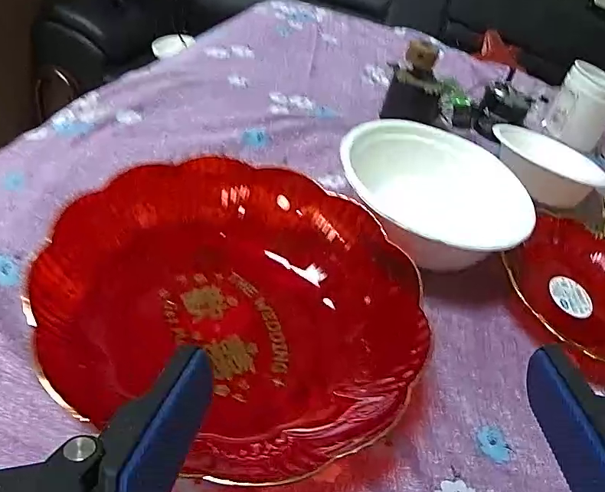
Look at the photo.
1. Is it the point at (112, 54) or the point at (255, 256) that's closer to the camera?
The point at (255, 256).
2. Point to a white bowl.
(439, 193)
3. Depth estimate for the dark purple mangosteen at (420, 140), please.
I don't see any dark purple mangosteen in this image.
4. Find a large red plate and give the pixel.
(228, 312)
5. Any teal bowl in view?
No.
